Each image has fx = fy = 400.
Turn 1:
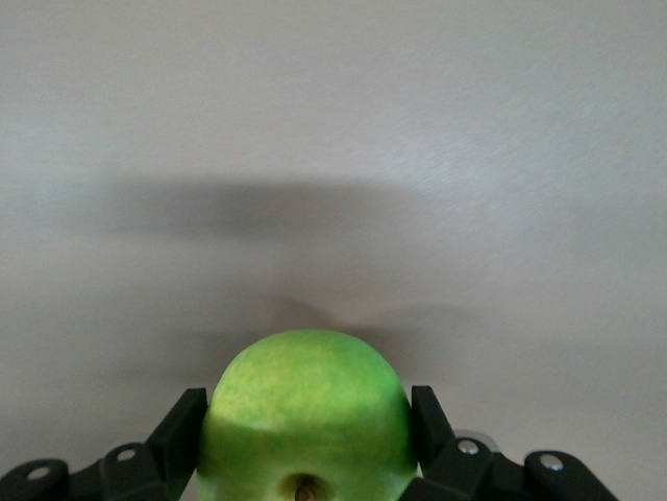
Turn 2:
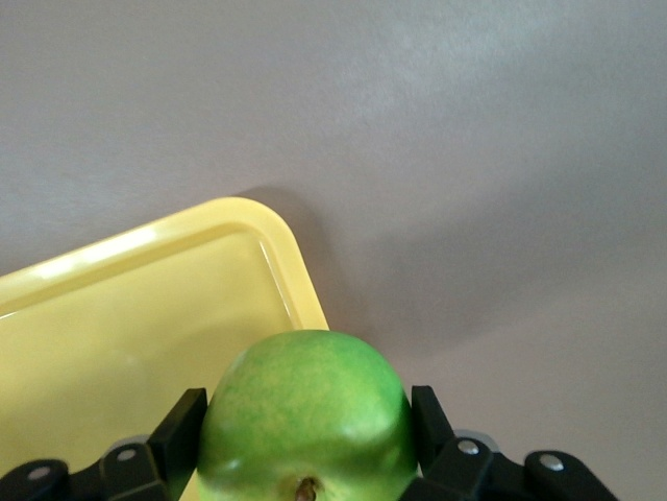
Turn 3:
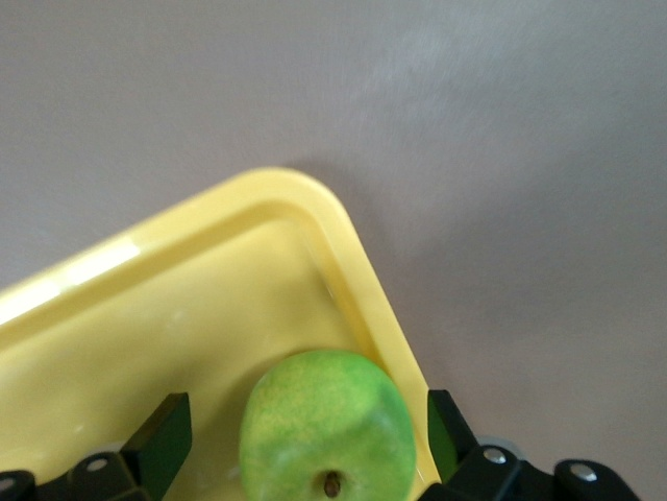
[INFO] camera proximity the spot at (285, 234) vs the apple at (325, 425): The apple at (325, 425)
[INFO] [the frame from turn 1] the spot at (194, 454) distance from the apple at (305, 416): 1.7 inches
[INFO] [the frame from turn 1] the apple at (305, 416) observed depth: 5.1 inches
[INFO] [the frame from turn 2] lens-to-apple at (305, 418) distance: 5.1 inches
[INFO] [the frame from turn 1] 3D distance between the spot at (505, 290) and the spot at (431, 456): 4.7 inches
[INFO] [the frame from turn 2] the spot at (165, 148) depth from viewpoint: 9.4 inches
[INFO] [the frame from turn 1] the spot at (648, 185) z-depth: 7.9 inches
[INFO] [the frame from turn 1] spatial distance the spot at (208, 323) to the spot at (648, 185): 9.5 inches
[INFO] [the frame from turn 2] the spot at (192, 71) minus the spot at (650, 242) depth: -1.4 inches
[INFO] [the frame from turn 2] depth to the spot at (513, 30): 9.2 inches
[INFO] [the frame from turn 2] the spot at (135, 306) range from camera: 9.7 inches
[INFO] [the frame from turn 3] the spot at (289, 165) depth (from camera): 8.0 inches
